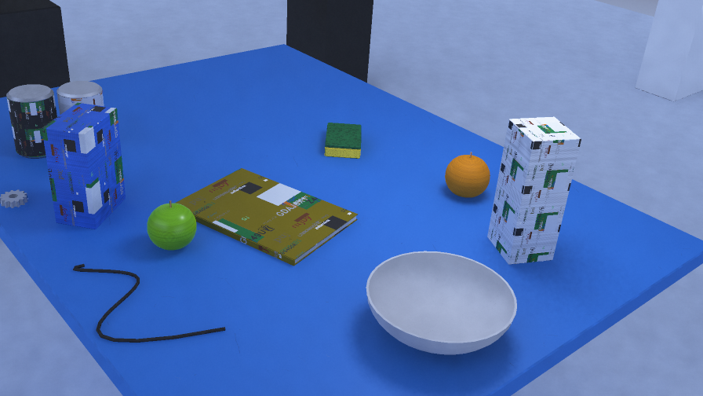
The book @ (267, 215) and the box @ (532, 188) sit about 398 mm from each other.
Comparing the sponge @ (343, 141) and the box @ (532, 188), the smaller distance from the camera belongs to the box.
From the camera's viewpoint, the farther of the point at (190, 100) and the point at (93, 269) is the point at (190, 100).
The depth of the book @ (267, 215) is 1140 mm.
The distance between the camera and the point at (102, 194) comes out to 1096 mm.
